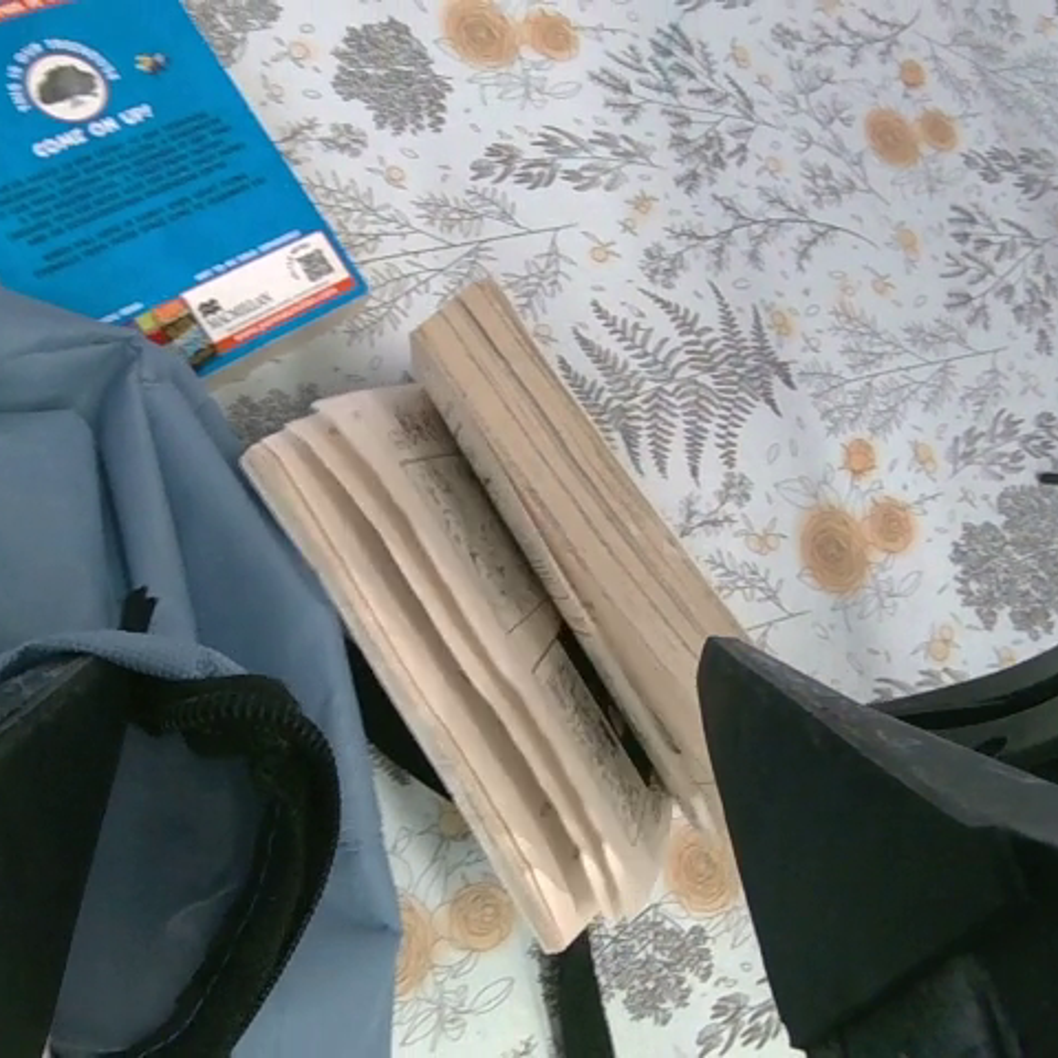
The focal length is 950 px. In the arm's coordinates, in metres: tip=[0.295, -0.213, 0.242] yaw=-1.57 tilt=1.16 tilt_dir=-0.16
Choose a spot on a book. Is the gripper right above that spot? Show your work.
Book: at (104, 175)
Spot straight below the gripper: (216, 737)
Offset right in the picture ≈ -0.060 m
Offset up in the picture ≈ 0.213 m
Picture right, in the arm's axes = (cos(yaw), sin(yaw)) = (cos(-1.57), sin(-1.57)) = (0.001, -1.000)
Picture up, in the arm's axes = (-sin(yaw), cos(yaw)) = (1.000, 0.001)
Move = offset right × picture right + offset up × picture up = -0.060 × (0.001, -1.000) + 0.213 × (1.000, 0.001) = (0.213, 0.060) m
Target = tip + move = (0.295, -0.213) + (0.213, 0.060) = (0.508, -0.153) m
Length of the move = √(0.213² + 0.060²) = 0.221 m
Lined up (within 0.02 m)? 0.221 ≥ 0.02, so no
